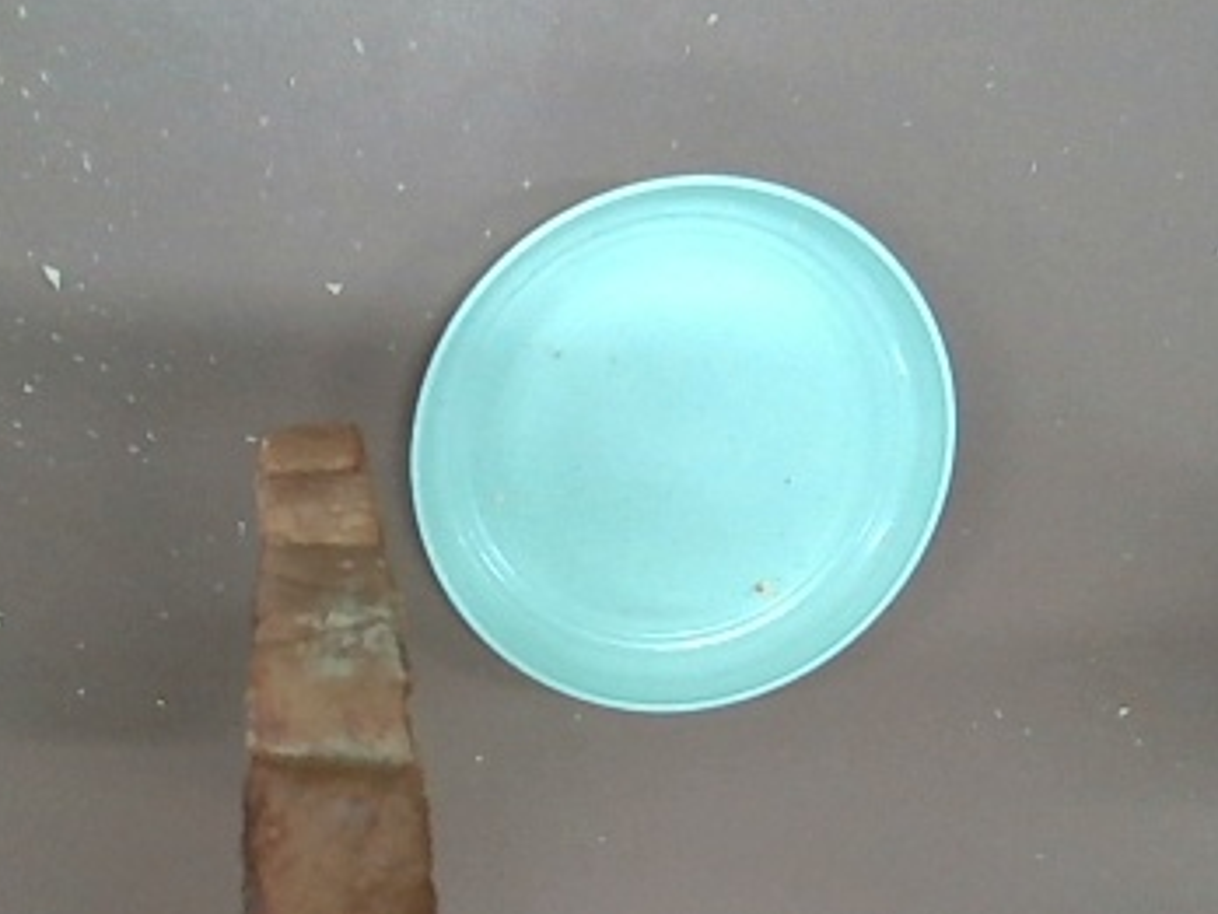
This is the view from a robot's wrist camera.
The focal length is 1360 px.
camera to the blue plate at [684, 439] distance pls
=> Its depth is about 50.5 centimeters.
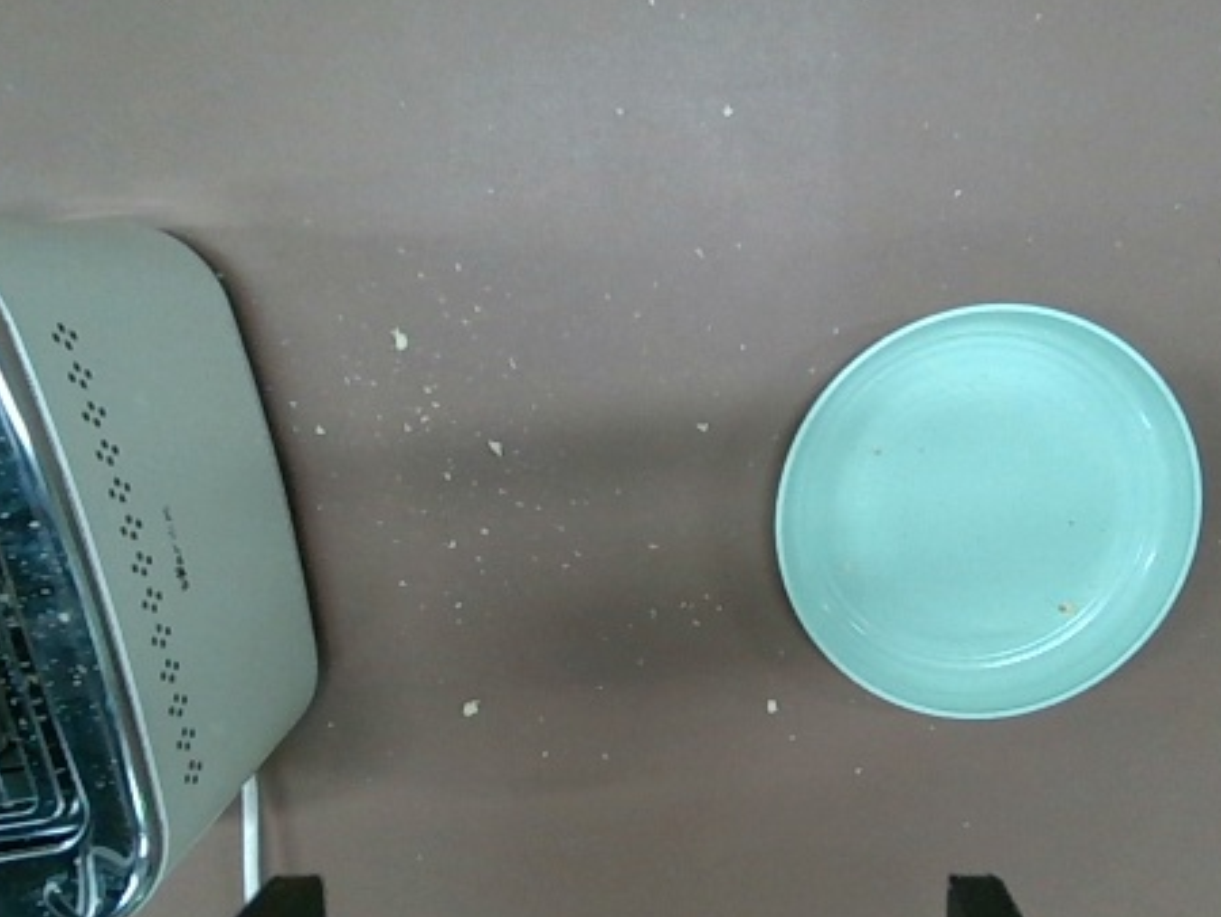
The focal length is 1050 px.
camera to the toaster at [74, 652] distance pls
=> Its depth is about 32.7 centimeters.
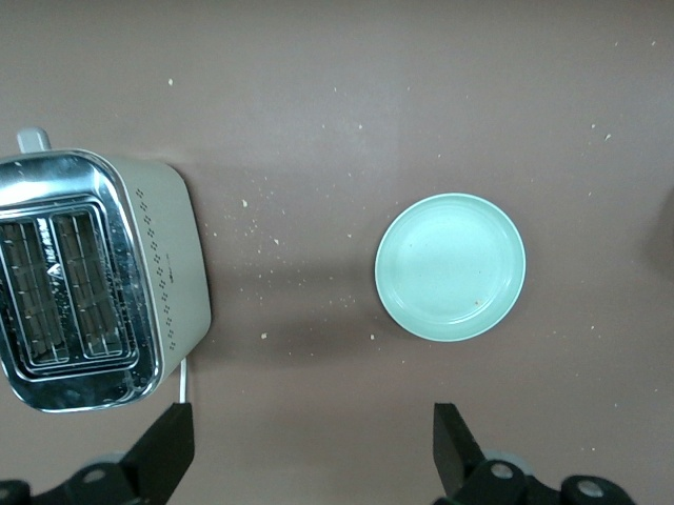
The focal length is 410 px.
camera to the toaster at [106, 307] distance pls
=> Its depth is about 40.6 centimeters.
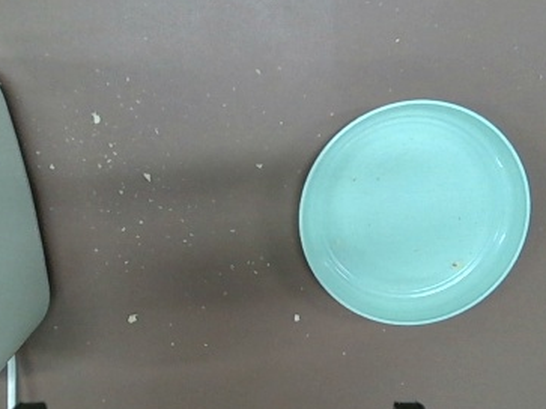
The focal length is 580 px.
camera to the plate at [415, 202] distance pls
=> Its depth is about 51.3 centimeters.
